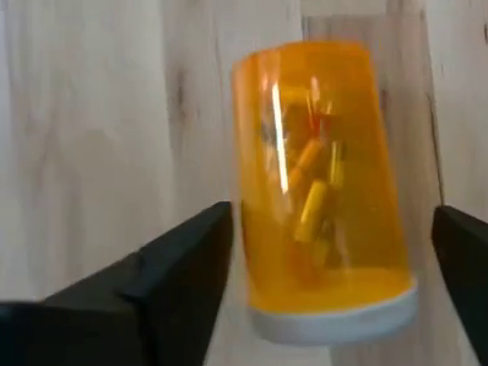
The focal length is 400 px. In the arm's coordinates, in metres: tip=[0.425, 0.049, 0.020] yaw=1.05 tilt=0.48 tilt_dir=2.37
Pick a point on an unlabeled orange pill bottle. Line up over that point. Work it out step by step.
Unlabeled orange pill bottle: at (331, 280)
Where the gripper would land: (339, 226)
Offset right in the picture ≈ -0.005 m
Offset up in the picture ≈ -0.012 m
Picture right, in the arm's axes = (cos(yaw), sin(yaw)) = (cos(1.05), sin(1.05)) = (0.498, 0.867)
Picture up, in the arm's axes = (-sin(yaw), cos(yaw)) = (-0.867, 0.498)
Move = offset right × picture right + offset up × picture up = -0.005 × (0.498, 0.867) + (-0.012) × (-0.867, 0.498) = (0.008, -0.010) m
Target = tip + move = (0.425, 0.049) + (0.008, -0.010) = (0.433, 0.039) m
Distance to move = √(0.008² + (-0.010)²) = 0.013 m
Already lined up (within 0.02 m)? 0.013 < 0.02, so yes
